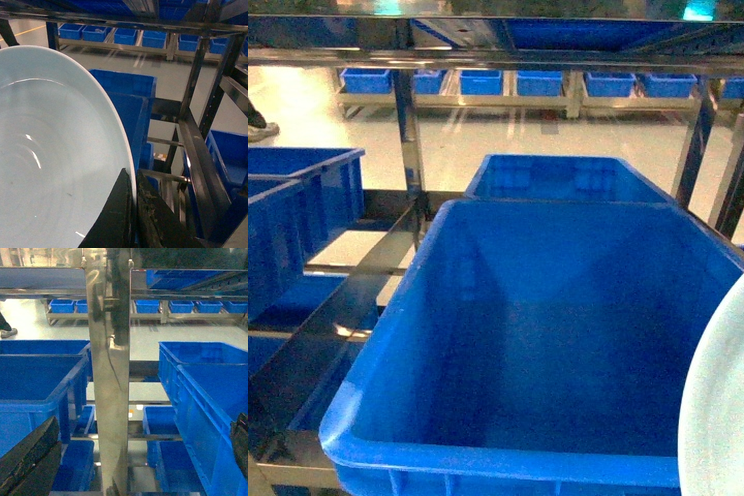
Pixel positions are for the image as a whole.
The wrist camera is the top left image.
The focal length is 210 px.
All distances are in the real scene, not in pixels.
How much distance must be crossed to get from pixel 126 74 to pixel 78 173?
3.140ft

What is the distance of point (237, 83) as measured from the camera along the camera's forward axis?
2.513 ft

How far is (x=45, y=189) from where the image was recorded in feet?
0.397

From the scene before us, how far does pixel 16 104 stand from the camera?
5.46 inches

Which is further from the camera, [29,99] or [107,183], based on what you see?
[29,99]

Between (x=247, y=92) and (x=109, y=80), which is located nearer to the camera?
(x=247, y=92)

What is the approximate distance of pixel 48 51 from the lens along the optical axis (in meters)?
0.112

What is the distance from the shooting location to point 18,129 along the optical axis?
0.450ft

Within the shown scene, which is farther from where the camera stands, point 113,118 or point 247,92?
point 247,92

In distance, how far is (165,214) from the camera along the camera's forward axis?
0.071 m

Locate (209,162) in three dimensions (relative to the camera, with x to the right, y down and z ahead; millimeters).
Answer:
(235, 107, 582)

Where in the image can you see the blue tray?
[123, 114]

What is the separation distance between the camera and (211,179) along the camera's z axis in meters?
0.540

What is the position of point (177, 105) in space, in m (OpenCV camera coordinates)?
(0.261, -0.092, 1.031)

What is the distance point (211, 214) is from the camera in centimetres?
45.6

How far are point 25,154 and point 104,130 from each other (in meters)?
0.060

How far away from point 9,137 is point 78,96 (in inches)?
2.41

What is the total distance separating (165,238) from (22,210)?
9.8cm
